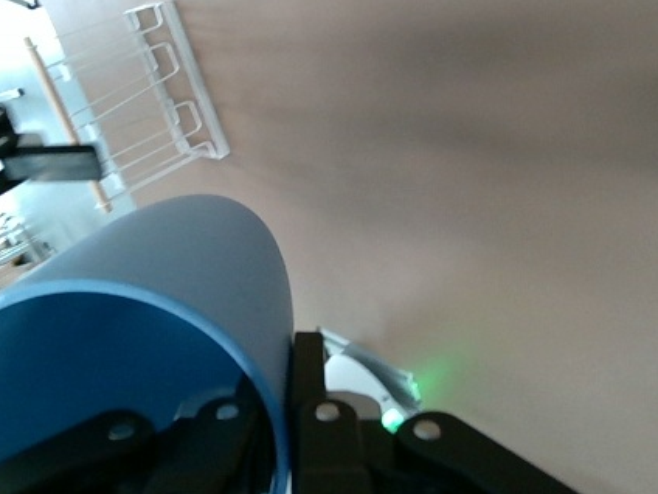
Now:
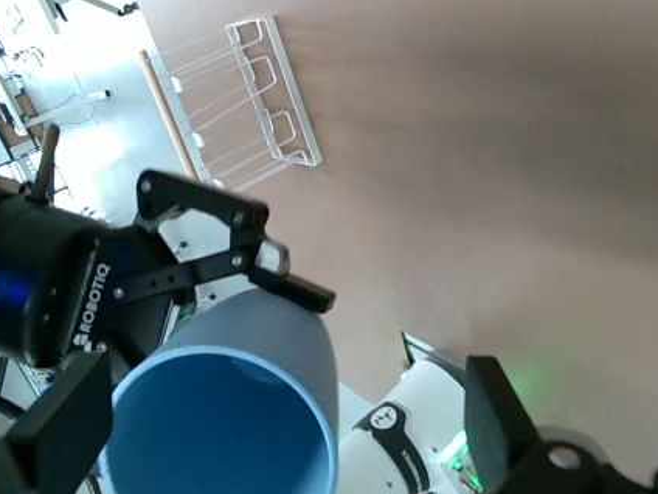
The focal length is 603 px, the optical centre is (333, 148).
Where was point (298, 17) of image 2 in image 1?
[197, 1]
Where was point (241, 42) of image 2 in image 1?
[140, 28]
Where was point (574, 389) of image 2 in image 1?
[483, 375]
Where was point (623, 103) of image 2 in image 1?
[516, 81]
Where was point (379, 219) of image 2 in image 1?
[288, 212]
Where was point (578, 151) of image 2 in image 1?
[475, 133]
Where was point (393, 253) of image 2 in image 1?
[303, 247]
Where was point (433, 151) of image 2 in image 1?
[337, 138]
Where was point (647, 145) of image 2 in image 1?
[541, 124]
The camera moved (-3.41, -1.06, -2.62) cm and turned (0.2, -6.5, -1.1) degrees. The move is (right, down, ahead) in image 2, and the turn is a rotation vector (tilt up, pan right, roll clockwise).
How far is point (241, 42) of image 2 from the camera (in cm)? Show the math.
In image 1: (140, 28)
Lens distortion: small
Corrected for the turn = (140, 28) rotated by (-0.2, 6.5, 1.1) degrees = (215, 31)
Parallax in x = 215 - 241 = -26 px
Pixels from centre = 215 - 333 = -118 px
Depth = (focal length * move right - pixels from centre * move ahead) / parallax = (603 * (-3.41) - (-118) * (-2.62)) / (-26) = (-2056.23 - 309.16) / (-26) = -2365.39 / (-26) = 91.0 cm
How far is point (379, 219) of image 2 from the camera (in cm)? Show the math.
In image 1: (288, 212)
Lens distortion: small
Corrected for the turn = (288, 212) rotated by (-0.2, 6.5, 1.1) degrees = (355, 214)
Parallax in x = 355 - 379 = -24 px
Pixels from centre = 355 - 333 = 22 px
Depth = (focal length * move right - pixels from centre * move ahead) / parallax = (603 * (-3.41) - 22 * (-2.62)) / (-24) = (-2056.23 - (-57.64)) / (-24) = -1998.59 / (-24) = 83.3 cm
